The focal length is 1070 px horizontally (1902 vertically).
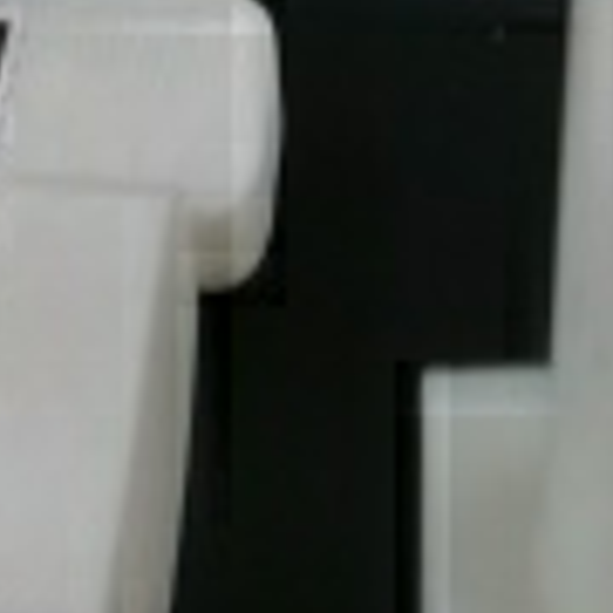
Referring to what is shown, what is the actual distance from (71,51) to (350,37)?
0.062m

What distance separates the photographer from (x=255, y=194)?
0.660 ft

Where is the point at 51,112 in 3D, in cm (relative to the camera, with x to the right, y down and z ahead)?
(-4.8, -2.0, 20.9)

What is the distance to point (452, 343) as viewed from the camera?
207mm

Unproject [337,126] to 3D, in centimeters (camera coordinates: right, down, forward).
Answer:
(0.7, -2.2, 23.2)

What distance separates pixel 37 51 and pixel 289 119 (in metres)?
0.052

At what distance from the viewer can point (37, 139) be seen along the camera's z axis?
0.676 ft

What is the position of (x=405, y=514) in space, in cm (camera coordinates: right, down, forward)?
(1.8, 2.1, 19.3)

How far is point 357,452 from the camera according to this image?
0.199 metres

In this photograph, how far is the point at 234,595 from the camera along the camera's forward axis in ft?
0.622

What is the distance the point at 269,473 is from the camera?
19.9 cm

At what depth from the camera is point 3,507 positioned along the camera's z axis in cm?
16.4

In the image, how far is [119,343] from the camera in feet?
0.576

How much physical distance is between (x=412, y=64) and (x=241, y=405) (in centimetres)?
6.3

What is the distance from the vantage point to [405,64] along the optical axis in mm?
238

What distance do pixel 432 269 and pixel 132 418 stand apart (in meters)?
0.070

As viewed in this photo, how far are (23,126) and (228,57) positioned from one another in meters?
0.038
